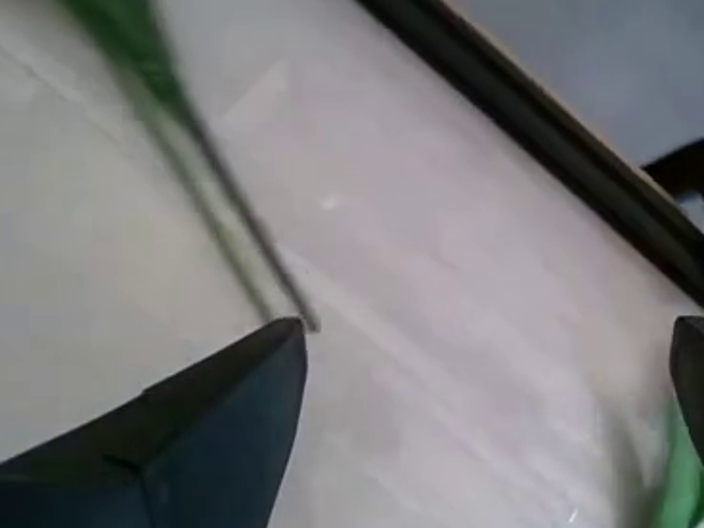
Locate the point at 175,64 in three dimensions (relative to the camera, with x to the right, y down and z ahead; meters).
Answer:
(-0.080, -0.091, 0.291)

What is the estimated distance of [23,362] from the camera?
26.1cm

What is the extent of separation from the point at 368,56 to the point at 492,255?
11.6cm

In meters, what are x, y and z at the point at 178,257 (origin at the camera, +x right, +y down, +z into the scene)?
(-0.073, -0.003, 0.275)

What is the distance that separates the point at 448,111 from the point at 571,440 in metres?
0.170

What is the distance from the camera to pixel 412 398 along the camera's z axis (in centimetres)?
27.7

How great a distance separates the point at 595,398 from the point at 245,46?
23.7 centimetres

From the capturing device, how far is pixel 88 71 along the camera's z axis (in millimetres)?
285

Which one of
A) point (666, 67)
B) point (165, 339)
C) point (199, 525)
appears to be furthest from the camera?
point (666, 67)

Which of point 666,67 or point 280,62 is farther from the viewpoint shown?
point 666,67

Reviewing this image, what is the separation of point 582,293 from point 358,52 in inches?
6.40

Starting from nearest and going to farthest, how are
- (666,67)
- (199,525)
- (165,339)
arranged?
1. (199,525)
2. (165,339)
3. (666,67)

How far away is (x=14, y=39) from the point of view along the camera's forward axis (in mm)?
283

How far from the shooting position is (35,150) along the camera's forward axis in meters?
0.276

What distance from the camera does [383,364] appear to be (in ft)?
0.912

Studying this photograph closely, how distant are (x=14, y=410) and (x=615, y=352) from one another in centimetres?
26.2

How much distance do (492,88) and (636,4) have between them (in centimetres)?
138.0

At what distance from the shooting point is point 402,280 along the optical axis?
286 millimetres

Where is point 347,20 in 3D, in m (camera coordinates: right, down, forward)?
(-0.002, -0.121, 0.306)

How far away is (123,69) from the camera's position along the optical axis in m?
0.287

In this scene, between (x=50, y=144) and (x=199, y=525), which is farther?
(x=50, y=144)

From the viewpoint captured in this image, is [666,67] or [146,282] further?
[666,67]

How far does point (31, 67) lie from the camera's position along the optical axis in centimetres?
28.2
